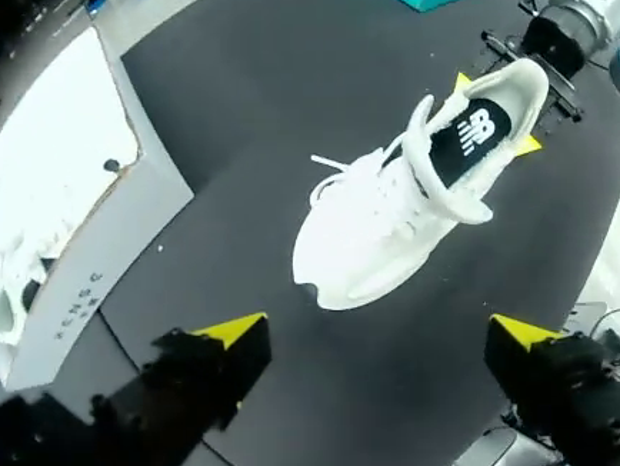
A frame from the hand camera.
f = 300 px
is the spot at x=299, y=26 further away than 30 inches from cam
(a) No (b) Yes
(a)
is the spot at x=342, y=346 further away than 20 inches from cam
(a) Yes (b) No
(b)
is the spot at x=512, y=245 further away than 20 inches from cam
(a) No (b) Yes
(a)
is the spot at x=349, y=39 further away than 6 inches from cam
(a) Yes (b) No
(a)
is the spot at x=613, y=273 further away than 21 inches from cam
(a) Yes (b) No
(a)
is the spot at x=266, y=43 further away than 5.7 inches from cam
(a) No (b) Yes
(b)
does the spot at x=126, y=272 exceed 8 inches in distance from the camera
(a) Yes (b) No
(a)
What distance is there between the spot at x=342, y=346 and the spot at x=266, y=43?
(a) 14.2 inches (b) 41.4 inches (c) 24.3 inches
(a)
